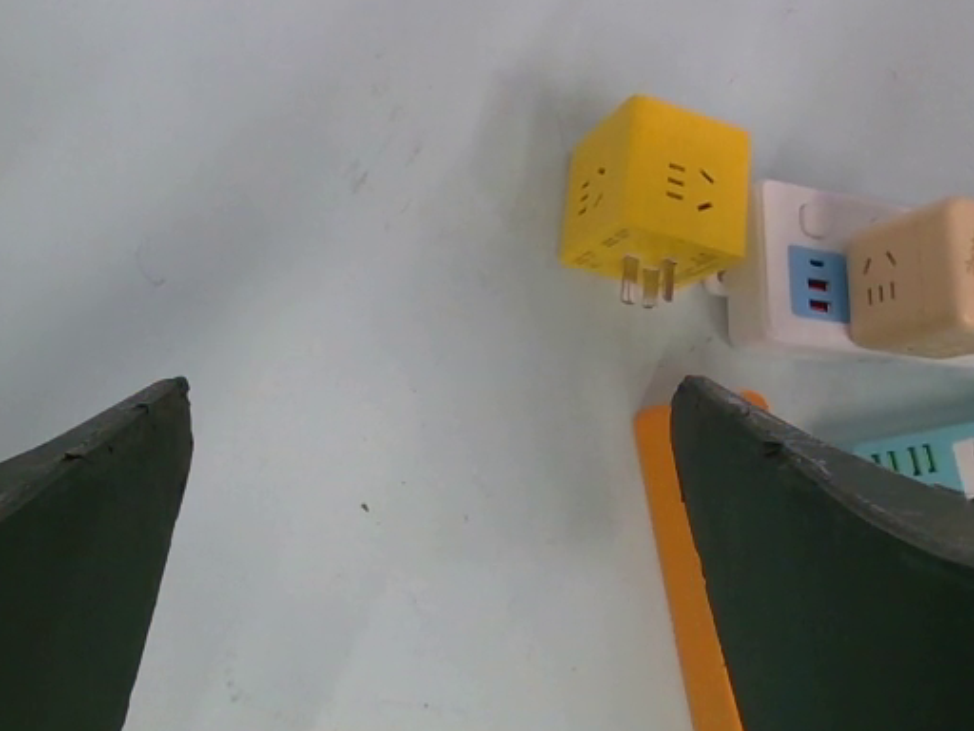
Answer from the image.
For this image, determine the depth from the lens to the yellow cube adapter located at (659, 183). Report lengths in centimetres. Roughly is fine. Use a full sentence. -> Seen from the camera, the yellow cube adapter located at (659, 183) lies at a depth of 32 cm.
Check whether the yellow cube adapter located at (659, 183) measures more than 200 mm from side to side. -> no
